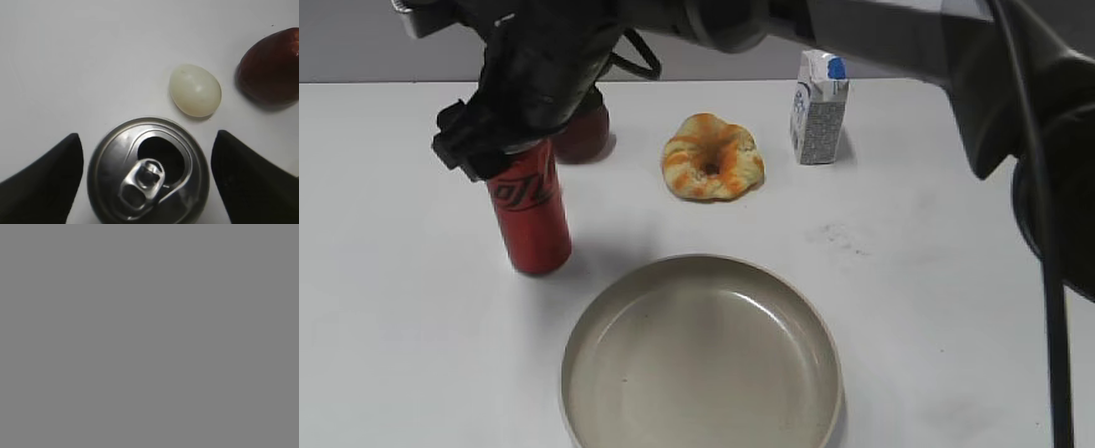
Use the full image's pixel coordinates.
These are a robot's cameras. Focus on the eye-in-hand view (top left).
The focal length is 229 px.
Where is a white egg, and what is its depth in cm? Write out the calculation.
Location: (195, 90)
Edges: (170, 75), (218, 107)
Span in the image = √((218 - 170)² + (107 - 75)²) = 58 px
True span ≈ 5.0 cm
Distance from the camera = focal length × true span / span in the image = 229 × 5.0 / 58 = 19.7 cm
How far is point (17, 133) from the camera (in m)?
0.215
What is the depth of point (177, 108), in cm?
21.4
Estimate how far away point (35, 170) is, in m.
0.082
